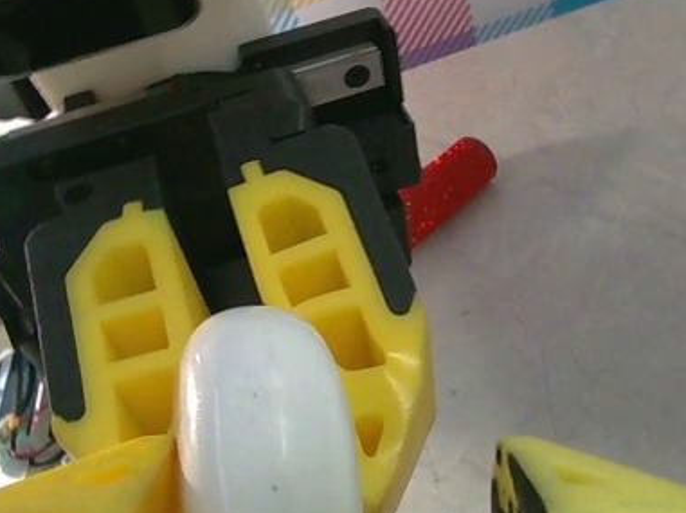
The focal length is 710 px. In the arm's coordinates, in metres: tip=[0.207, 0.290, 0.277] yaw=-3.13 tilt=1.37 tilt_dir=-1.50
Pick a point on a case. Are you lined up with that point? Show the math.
Case: pixel (270, 476)
Going straight down, the gripper lands at: (343, 474)
Error right in the image ~ -0.003 m
Error up in the image ~ -0.011 m
Image right, in the arm's axes = (cos(yaw), sin(yaw)) = (cos(-3.13), sin(-3.13)) = (-1.000, -0.012)
Image up, in the arm's axes = (-sin(yaw), cos(yaw)) = (0.012, -1.000)
Move = error right * image right + error up * image up = -0.003 * (-1.000, -0.012) + (-0.011) * (0.012, -1.000) = (0.003, 0.011) m
New position = tip + move = (0.207, 0.290) + (0.003, 0.011) = (0.210, 0.301) m
Distance to move = sqrt(0.003**2 + 0.011**2) = 0.011 m
Lined up (within 0.02 m)? 0.011 < 0.02, so yes
